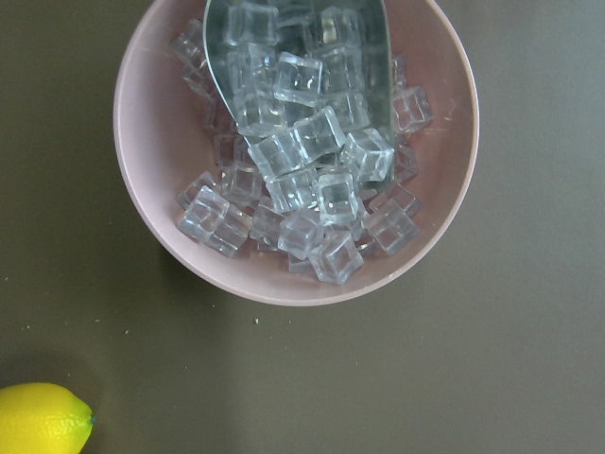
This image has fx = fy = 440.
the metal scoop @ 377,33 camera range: 0.24 m
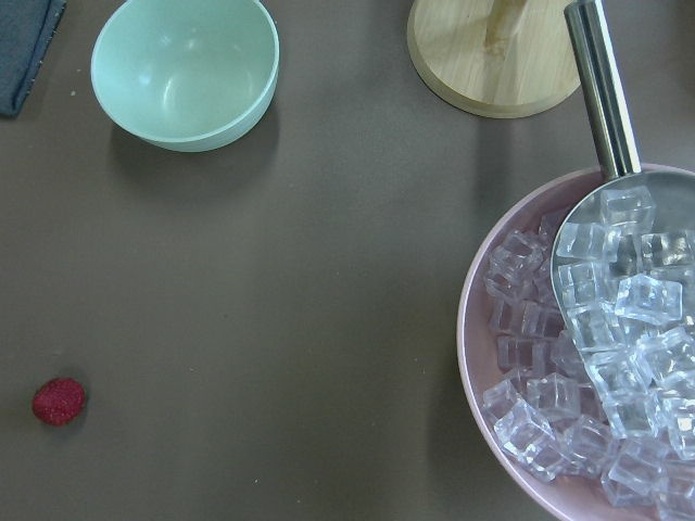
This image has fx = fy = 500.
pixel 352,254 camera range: 0.37 m
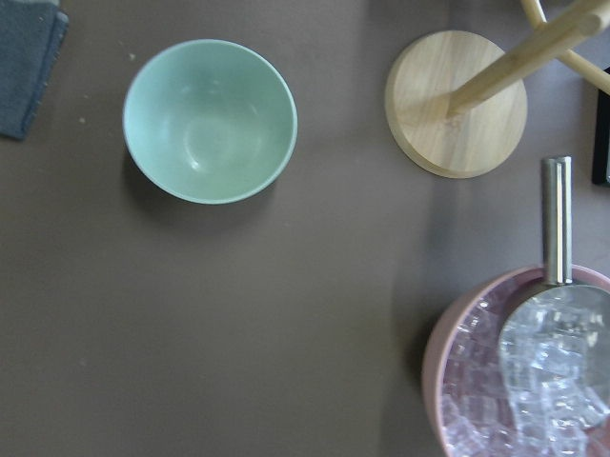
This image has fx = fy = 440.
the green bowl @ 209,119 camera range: 0.39 m
